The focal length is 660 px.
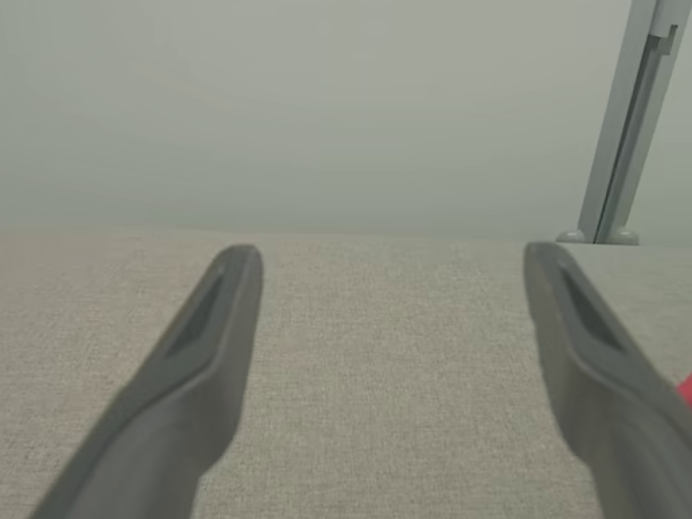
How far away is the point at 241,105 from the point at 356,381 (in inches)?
17.82

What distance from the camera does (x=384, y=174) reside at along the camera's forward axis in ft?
2.514

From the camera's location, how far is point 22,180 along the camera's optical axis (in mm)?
748

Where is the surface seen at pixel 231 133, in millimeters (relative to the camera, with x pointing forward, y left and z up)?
(733, 126, 139)

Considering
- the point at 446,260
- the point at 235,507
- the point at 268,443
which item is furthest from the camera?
the point at 446,260

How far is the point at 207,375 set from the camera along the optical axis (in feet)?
0.273

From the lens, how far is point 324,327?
389 millimetres

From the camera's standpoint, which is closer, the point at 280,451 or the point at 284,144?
the point at 280,451

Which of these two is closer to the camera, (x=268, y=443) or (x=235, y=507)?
(x=235, y=507)

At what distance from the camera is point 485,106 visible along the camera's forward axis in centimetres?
73.2

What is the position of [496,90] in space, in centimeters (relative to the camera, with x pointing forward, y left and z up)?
(72.5, -17.0, 19.1)

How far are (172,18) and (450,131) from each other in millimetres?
321

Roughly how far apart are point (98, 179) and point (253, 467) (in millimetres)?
542

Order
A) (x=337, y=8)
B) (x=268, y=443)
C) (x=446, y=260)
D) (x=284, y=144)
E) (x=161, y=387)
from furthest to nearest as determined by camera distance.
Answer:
(x=284, y=144) → (x=337, y=8) → (x=446, y=260) → (x=268, y=443) → (x=161, y=387)

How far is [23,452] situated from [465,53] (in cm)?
57.4

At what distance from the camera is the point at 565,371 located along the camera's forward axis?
0.280ft

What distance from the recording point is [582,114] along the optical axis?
0.744m

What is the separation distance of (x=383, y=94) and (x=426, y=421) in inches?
18.73

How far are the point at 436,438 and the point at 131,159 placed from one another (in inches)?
21.56

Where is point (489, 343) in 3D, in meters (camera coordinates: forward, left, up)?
(0.380, -0.083, -0.049)

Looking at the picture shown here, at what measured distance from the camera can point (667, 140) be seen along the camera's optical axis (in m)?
0.771

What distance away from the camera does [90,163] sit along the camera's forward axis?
741mm

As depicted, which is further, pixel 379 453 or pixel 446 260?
pixel 446 260
